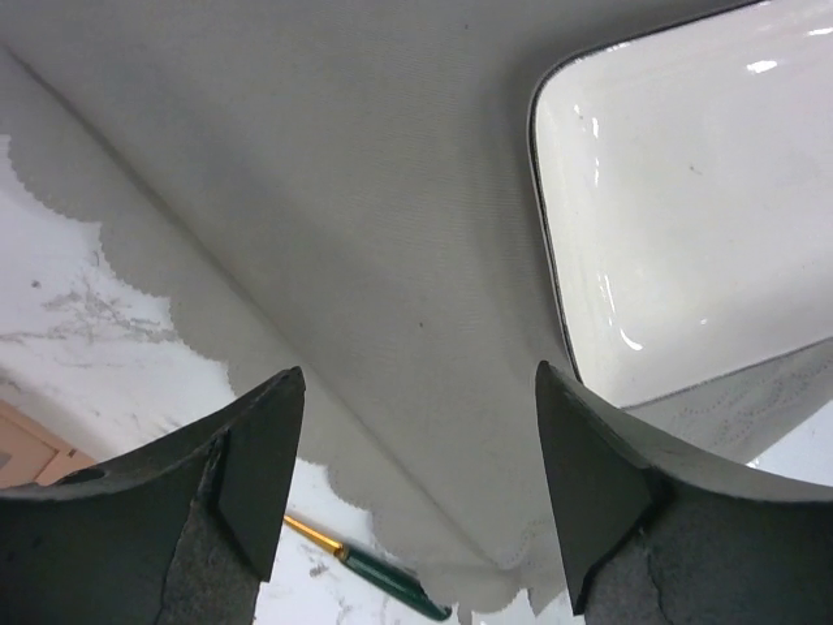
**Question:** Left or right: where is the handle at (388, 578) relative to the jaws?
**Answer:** left

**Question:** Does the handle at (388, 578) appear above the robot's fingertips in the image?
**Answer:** no

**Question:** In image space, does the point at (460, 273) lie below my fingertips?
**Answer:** no

